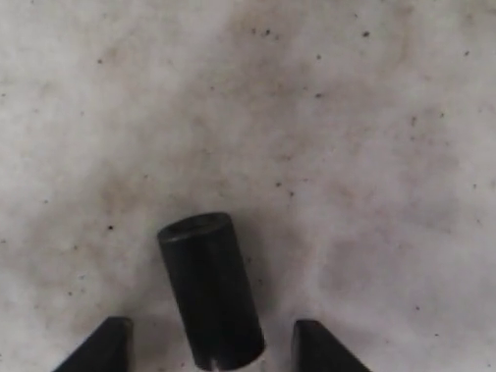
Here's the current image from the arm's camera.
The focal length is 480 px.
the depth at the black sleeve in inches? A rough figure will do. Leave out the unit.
4
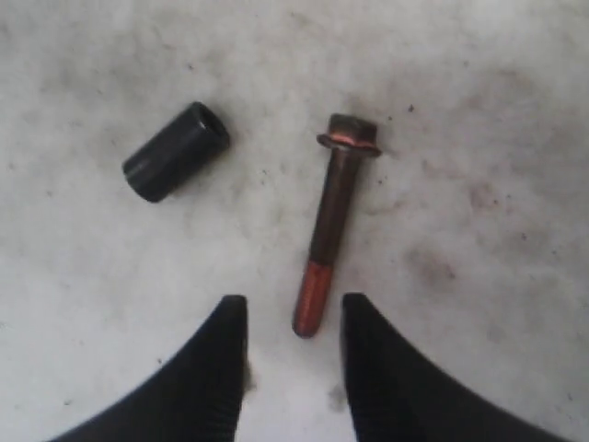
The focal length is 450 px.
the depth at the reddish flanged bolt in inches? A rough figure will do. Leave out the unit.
6
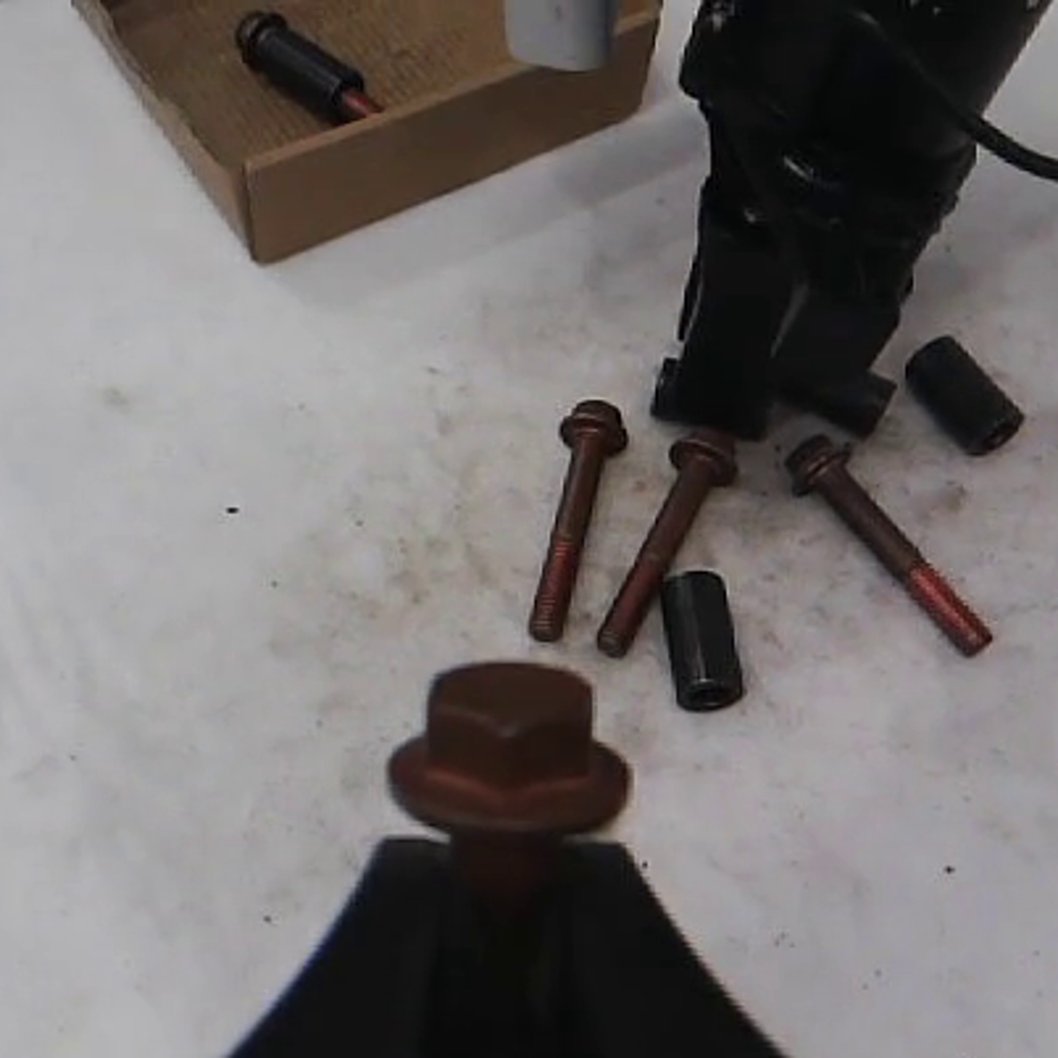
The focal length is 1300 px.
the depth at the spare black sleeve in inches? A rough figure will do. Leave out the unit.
13
